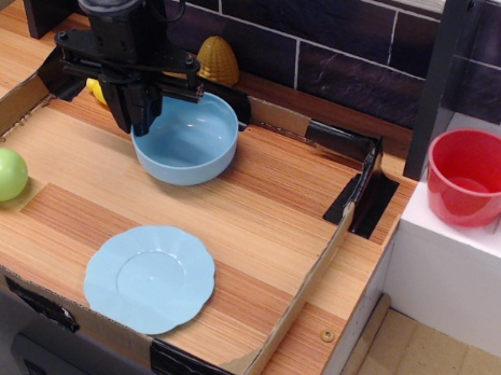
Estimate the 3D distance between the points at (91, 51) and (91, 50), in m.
0.001
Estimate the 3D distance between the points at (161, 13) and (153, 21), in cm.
1.0
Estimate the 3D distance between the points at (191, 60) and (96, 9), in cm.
6.6
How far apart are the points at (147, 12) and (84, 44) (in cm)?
5.1
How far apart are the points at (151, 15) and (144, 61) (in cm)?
2.9
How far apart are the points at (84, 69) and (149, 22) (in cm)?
6.2
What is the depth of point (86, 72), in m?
0.442
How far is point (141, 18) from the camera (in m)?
0.398
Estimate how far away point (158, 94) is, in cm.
42.9
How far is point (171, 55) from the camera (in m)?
0.411
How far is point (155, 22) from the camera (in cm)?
41.7
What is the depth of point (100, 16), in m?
0.388
